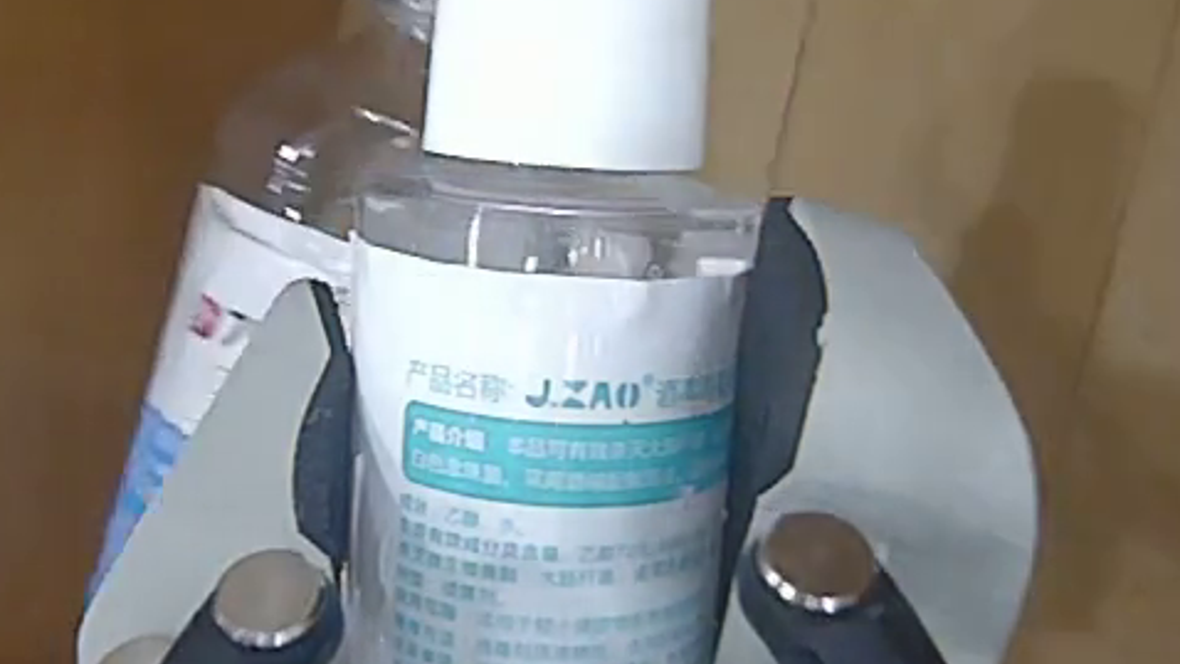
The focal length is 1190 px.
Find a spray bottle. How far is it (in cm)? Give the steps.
Location: (564, 35)
Opposite edges: (353, 335), (731, 374)
Size in the image = sqrt((731 - 353)^2 + (374 - 335)^2) = 380 px
True size: about 3.4 cm
Distance from the camera = focal length * true size / size in the image = 1190 * 3.4 / 380 = 10.6 cm
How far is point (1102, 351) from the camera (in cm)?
19.3
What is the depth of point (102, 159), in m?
0.235
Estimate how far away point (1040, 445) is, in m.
0.198
